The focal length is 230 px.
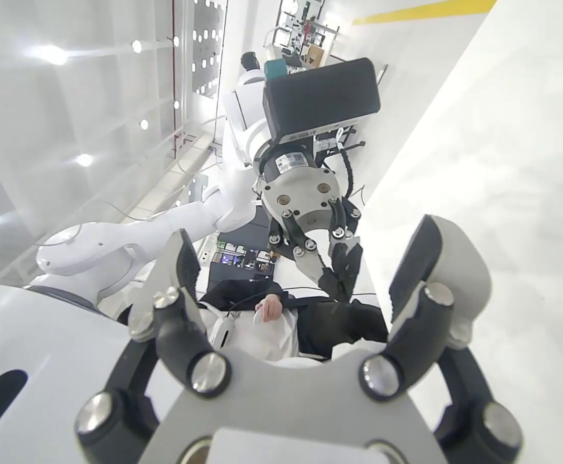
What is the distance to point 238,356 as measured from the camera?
0.068 metres

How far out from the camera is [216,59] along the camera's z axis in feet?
18.908

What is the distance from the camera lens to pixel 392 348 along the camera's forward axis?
68 mm

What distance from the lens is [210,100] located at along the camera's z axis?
6.328 metres

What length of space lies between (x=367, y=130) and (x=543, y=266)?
7.847 ft

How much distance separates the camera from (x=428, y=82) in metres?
1.437

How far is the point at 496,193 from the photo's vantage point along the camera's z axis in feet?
0.862

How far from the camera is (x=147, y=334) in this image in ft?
0.268

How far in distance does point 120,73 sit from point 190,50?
1.998 meters

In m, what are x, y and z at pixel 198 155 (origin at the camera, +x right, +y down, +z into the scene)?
(-2.424, -2.296, 6.647)

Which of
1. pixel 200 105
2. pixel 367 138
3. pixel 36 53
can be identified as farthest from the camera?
pixel 200 105

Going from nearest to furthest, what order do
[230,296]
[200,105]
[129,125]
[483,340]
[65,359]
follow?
[483,340]
[65,359]
[230,296]
[129,125]
[200,105]

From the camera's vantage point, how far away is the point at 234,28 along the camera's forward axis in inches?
203.86

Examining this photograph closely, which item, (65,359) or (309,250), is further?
(65,359)

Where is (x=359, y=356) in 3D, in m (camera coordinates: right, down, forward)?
(0.022, 0.035, 0.065)

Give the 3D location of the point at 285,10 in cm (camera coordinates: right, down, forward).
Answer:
(9.3, -493.3, 460.7)

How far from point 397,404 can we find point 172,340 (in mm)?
63

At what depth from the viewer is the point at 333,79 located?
0.395ft

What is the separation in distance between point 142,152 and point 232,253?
3667mm

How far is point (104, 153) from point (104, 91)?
1246 millimetres

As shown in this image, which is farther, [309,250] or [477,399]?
[309,250]

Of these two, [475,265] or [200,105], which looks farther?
[200,105]

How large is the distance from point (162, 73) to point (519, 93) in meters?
7.279
